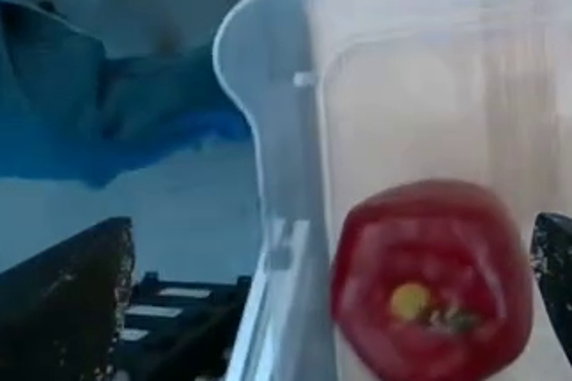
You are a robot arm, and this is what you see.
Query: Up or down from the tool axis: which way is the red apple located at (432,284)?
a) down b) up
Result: a
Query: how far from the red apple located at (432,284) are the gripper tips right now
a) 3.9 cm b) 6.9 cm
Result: b
